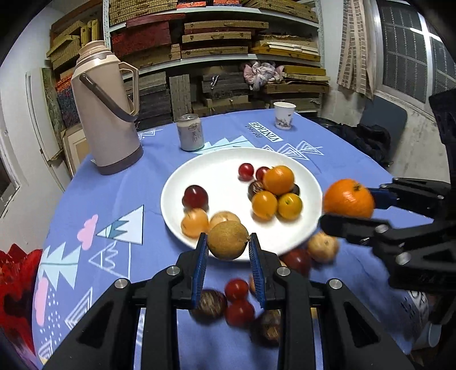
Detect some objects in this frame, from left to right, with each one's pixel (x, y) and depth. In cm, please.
- beige thermos flask: [107, 116]; 32.3 cm
- metal beverage can: [189, 127]; 40.8 cm
- dark red grape: [195, 196]; 25.2 cm
- brown chestnut: [212, 305]; 15.4 cm
- white plate: [216, 171]; 35.2 cm
- red cherry tomato: [236, 289]; 16.6 cm
- red cherry tomato: [239, 314]; 14.2 cm
- red cherry tomato: [246, 170]; 31.7 cm
- red cherry tomato: [259, 174]; 30.3 cm
- brown chestnut: [266, 331]; 12.5 cm
- white paper cup: [284, 111]; 49.6 cm
- red cherry tomato: [298, 259]; 17.5 cm

